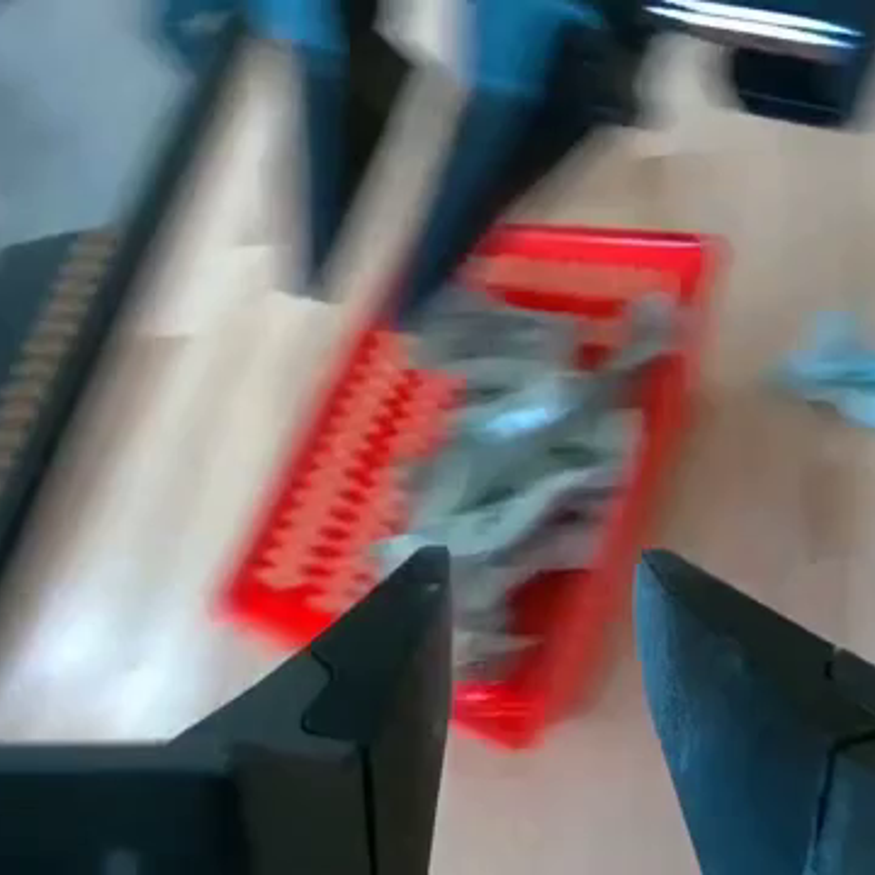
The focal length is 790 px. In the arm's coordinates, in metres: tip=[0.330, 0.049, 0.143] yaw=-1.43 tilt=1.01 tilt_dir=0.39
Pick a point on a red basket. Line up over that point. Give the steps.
Red basket: pixel (572, 271)
Spot straight below the gripper: (696, 782)
Error right in the image ≈ -0.009 m
Error up in the image ≈ 0.147 m
Image right, in the arm's axes = (cos(yaw), sin(yaw)) = (cos(-1.43), sin(-1.43)) = (0.140, -0.990)
Image up, in the arm's axes = (-sin(yaw), cos(yaw)) = (0.990, 0.140)
Move = error right × image right + error up × image up = -0.009 × (0.140, -0.990) + 0.147 × (0.990, 0.140) = (0.144, 0.029) m
New position = tip + move = (0.330, 0.049) + (0.144, 0.029) = (0.474, 0.078) m
Length of the move = √(0.144² + 0.029²) = 0.147 m
Lined up to begin with (within 0.02 m)? 0.147 ≥ 0.02, so no
